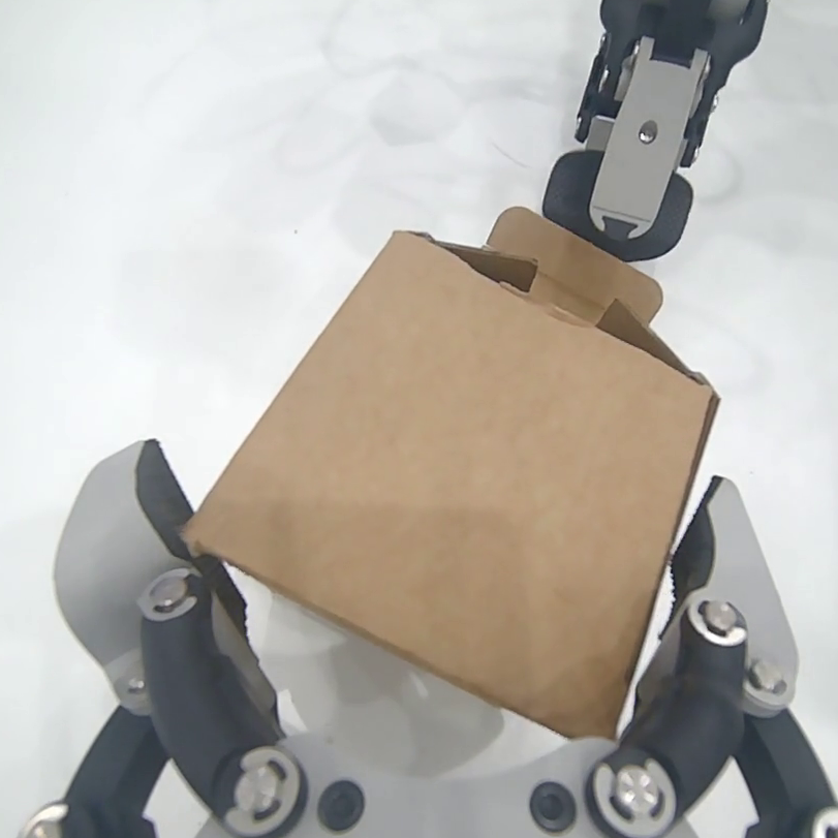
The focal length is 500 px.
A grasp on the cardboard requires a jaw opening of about 8.3 cm.
